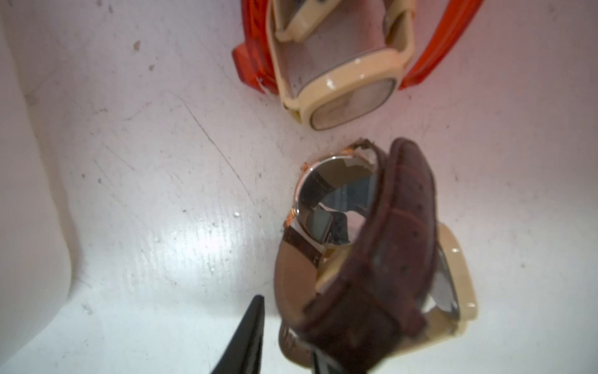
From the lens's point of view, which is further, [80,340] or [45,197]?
[80,340]

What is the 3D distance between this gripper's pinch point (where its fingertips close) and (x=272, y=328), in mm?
31

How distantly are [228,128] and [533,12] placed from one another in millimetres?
134

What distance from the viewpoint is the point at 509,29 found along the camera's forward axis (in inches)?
3.39

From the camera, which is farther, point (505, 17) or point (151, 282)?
point (151, 282)

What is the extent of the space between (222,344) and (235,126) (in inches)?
4.34

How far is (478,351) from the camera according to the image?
0.115m

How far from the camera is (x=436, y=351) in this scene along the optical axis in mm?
116

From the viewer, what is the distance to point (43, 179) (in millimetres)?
96

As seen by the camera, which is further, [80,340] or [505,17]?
[80,340]

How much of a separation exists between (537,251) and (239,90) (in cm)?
16.1

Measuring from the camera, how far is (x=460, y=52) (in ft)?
0.288

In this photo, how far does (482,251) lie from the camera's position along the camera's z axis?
0.342ft

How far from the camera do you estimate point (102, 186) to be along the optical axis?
0.099m

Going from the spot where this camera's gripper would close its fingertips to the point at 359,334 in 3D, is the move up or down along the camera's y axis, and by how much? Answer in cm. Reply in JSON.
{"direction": "up", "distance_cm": 1.9}

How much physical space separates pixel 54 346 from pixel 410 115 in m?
0.219

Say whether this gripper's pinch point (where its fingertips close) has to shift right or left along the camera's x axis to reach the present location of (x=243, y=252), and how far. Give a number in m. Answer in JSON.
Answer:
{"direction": "left", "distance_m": 0.025}

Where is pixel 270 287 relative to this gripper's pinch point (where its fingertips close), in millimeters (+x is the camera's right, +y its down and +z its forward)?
(-11, -2, 14)

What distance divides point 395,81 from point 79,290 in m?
0.171

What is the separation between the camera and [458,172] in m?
0.097

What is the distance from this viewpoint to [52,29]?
0.284 ft

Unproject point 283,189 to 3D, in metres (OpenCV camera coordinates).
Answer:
(-0.004, 0.002, 0.099)

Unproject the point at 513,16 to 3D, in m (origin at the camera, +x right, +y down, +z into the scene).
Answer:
(0.091, -0.065, 0.085)

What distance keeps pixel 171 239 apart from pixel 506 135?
0.163 meters

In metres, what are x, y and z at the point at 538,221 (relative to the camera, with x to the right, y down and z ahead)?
(0.120, 0.016, 0.101)
